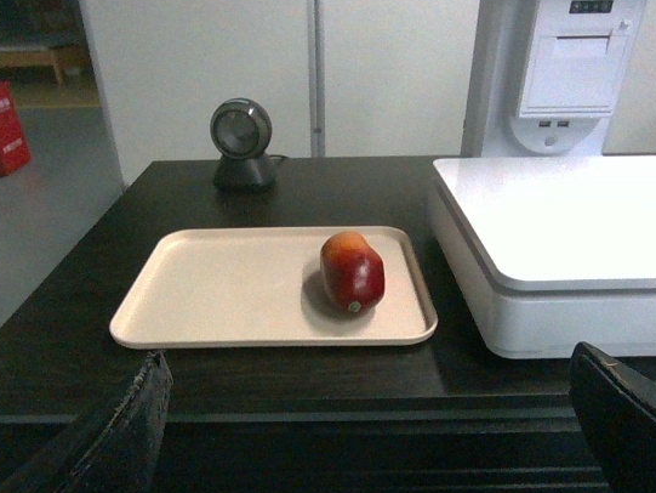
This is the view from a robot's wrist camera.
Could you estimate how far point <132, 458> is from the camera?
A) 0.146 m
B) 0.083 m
B
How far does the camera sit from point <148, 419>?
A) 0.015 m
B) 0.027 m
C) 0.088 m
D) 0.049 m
C
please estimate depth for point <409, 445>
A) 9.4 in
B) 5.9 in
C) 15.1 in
C
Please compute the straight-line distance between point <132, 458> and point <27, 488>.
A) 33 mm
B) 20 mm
B
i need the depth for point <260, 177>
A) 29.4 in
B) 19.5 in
A
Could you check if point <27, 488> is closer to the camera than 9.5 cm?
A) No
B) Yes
B
